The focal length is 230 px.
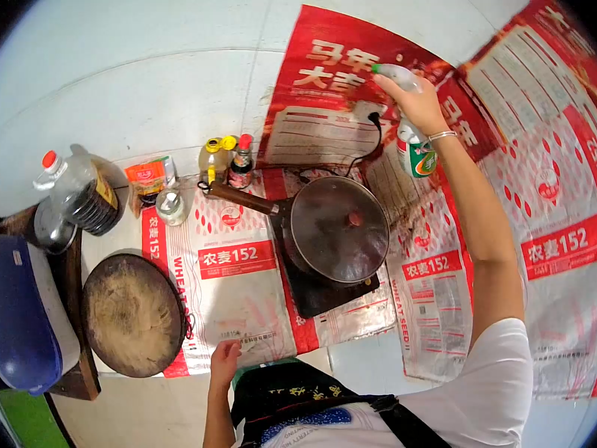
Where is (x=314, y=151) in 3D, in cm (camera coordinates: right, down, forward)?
(5.0, -23.5, 72.2)

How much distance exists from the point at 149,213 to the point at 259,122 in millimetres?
428

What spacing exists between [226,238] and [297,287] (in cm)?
25.0

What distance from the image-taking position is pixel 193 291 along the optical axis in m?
0.576

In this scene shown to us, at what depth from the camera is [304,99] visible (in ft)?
1.585

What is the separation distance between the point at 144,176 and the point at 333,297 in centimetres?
64.1

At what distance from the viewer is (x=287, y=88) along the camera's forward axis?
0.442m

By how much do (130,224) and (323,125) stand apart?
0.646 m

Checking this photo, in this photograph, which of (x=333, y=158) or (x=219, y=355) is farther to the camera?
(x=333, y=158)

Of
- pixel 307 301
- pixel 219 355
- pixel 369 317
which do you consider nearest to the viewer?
pixel 219 355

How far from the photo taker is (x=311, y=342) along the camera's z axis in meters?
0.622

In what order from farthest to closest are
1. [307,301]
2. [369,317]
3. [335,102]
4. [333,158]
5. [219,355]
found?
[333,158] → [369,317] → [307,301] → [335,102] → [219,355]

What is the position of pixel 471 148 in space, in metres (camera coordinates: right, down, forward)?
(0.402, -0.183, 0.404)

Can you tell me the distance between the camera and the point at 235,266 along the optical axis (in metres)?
0.634

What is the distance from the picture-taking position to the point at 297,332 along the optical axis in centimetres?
62.0

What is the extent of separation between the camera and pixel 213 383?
35.9cm

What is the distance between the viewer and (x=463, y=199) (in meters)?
0.248

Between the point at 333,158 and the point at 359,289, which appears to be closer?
the point at 359,289

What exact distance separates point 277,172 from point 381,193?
1.185 feet

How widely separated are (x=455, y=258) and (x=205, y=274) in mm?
678

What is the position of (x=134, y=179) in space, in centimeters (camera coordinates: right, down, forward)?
(-45.9, -13.3, 52.1)

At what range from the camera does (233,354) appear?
42.8cm

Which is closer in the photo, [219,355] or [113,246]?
[219,355]
